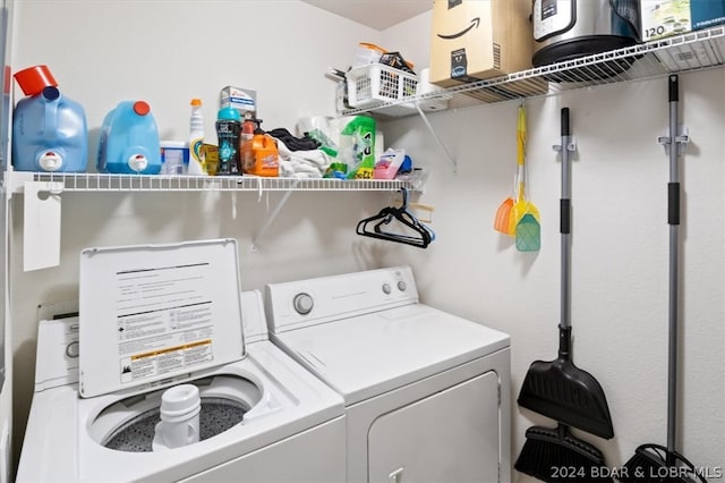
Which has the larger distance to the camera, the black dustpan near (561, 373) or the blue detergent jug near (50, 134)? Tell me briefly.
That's the black dustpan.
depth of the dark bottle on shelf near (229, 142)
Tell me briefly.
Its depth is about 1.58 meters.
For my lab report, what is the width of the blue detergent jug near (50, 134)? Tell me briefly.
Somewhere near 0.21 meters.
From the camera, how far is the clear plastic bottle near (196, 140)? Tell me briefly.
Estimated at 1.56 meters.
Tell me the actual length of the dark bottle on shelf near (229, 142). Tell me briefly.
Maybe 0.21 meters.
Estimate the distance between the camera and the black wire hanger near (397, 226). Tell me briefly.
The depth is 2.22 meters.
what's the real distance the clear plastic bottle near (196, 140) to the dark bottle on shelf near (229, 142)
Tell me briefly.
Just about 0.10 meters.
